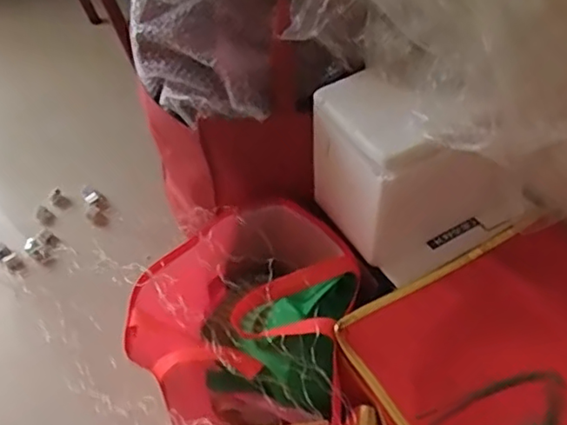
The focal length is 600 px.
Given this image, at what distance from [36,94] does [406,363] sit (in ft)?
4.021

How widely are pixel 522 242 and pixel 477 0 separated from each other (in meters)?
0.282

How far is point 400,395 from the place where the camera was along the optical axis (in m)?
0.612

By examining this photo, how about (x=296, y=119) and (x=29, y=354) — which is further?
(x=29, y=354)

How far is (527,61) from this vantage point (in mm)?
572

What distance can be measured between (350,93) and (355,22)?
0.076 meters

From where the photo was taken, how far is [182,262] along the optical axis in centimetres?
73.6

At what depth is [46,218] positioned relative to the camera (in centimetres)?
104.3

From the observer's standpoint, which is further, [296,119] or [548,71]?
[296,119]

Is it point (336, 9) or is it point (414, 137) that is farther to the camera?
point (336, 9)

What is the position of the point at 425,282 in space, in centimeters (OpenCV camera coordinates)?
(16.3, 8.1, 68.1)

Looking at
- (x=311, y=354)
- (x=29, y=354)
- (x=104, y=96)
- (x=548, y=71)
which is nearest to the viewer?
(x=548, y=71)

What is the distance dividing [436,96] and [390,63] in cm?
7.0

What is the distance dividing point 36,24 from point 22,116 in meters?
0.224

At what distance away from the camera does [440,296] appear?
0.667m

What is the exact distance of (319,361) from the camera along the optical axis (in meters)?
0.626

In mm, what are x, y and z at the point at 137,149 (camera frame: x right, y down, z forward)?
(-408, -176, 1690)

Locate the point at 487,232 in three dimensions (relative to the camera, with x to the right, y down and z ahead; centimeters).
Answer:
(25.0, 2.5, 73.5)

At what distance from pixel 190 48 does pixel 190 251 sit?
23.8 centimetres

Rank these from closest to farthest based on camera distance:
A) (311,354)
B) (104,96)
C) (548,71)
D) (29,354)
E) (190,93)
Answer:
(548,71) < (311,354) < (190,93) < (29,354) < (104,96)

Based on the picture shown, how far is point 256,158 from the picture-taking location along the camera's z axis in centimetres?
70.9

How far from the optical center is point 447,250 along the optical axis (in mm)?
726

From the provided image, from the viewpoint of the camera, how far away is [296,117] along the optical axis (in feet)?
2.249
